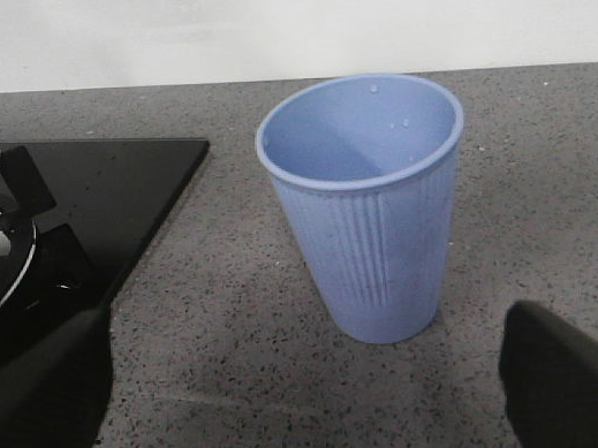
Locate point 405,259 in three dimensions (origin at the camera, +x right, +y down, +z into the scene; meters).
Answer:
(0.041, 0.014, 0.220)

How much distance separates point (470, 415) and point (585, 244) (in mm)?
118

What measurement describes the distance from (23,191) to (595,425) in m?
0.362

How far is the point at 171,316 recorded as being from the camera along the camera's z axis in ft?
1.017

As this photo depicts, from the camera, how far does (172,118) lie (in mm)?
481

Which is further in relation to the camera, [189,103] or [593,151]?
[189,103]

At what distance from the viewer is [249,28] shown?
0.471m

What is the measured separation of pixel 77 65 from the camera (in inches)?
21.29

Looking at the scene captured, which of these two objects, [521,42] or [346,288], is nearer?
[346,288]

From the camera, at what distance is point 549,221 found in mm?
310

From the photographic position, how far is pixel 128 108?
20.04 inches

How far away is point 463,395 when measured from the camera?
0.798ft

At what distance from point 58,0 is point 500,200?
1.353ft

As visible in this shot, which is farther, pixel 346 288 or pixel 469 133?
pixel 469 133

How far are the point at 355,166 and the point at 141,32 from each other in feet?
1.044

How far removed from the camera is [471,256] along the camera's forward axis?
0.989 ft

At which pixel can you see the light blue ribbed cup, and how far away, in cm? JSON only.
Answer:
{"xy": [365, 217], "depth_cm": 19.9}

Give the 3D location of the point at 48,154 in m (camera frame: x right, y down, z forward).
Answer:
(-0.200, -0.056, 0.457)
